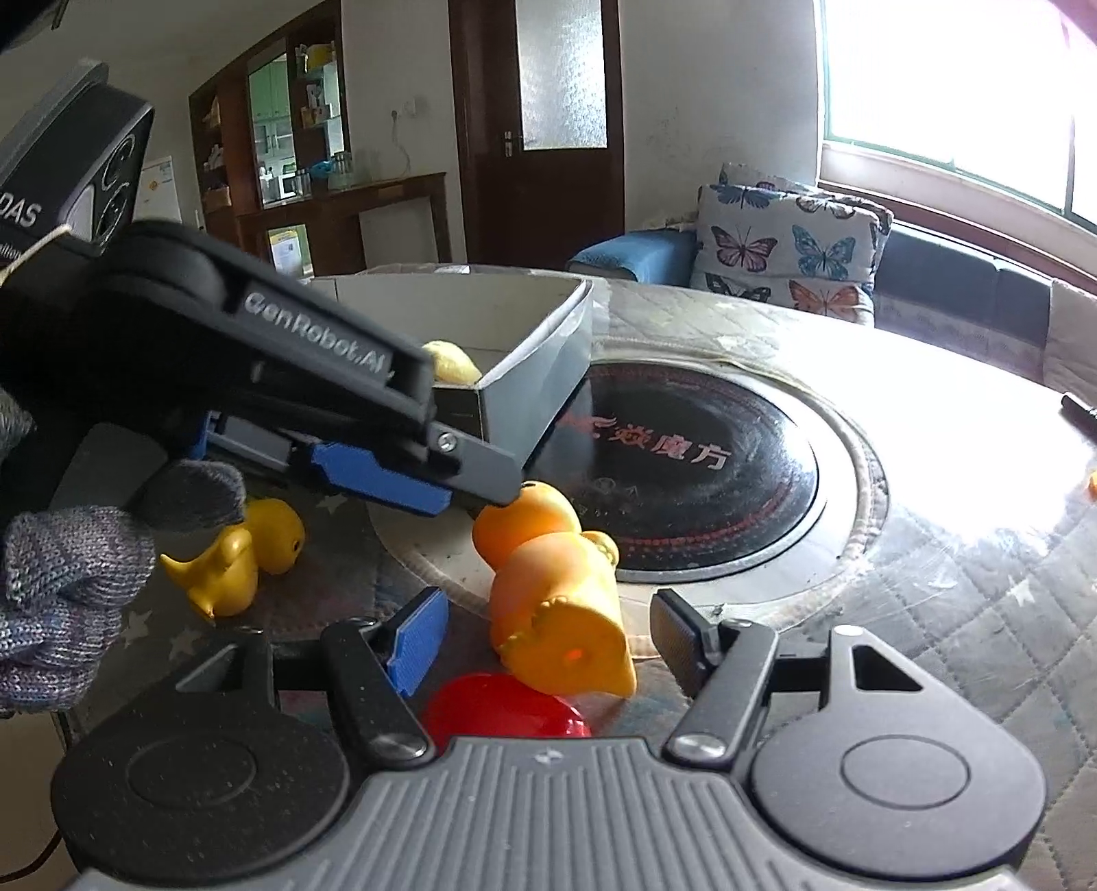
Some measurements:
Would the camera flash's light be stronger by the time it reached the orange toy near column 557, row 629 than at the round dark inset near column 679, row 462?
yes

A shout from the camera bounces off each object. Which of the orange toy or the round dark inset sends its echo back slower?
the round dark inset

